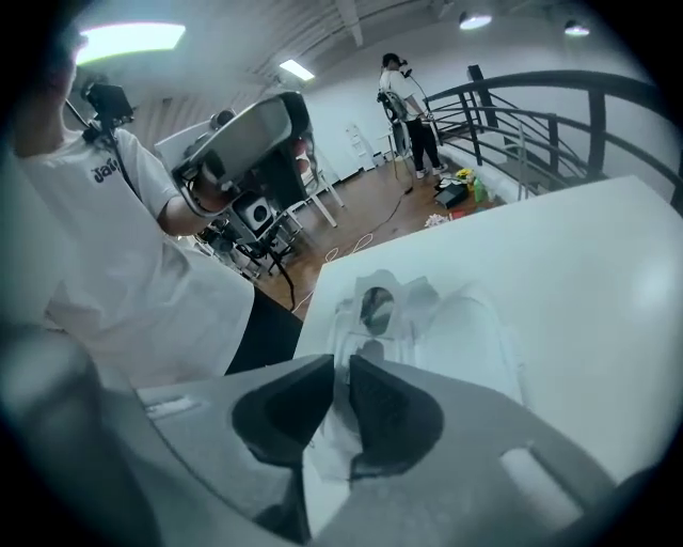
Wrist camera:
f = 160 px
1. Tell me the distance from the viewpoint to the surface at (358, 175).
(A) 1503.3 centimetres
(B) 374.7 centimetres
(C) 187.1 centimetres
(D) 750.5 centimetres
B
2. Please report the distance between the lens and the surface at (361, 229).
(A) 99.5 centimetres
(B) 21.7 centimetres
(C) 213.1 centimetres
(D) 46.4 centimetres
C
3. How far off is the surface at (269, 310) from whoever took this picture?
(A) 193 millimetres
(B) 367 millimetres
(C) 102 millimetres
B
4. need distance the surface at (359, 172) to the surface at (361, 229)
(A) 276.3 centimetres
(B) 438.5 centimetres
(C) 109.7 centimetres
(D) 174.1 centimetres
A
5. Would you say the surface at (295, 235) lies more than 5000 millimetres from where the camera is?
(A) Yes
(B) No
B
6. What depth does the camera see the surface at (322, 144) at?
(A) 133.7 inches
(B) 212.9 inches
A
